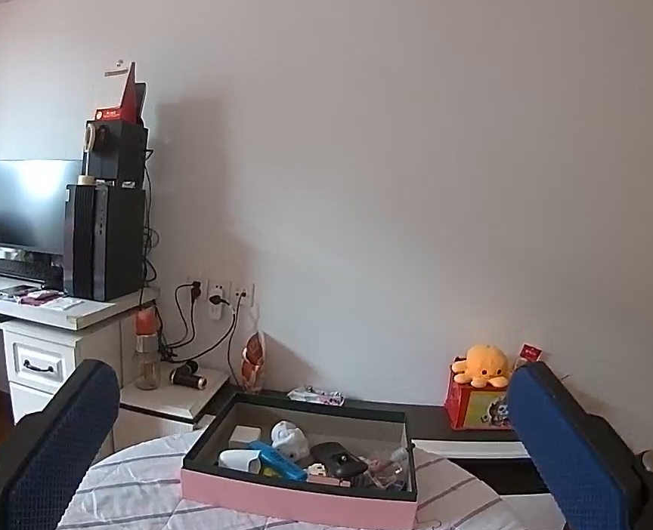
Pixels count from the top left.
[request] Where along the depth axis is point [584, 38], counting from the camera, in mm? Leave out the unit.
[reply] 1467
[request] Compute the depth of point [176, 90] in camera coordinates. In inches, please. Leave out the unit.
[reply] 63.5
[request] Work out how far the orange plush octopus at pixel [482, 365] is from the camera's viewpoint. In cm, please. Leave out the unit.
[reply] 141.5
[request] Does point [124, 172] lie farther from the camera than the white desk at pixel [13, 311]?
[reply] Yes.
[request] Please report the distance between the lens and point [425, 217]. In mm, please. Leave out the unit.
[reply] 1581
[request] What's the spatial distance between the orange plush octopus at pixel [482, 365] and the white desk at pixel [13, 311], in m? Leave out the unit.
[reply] 1.454
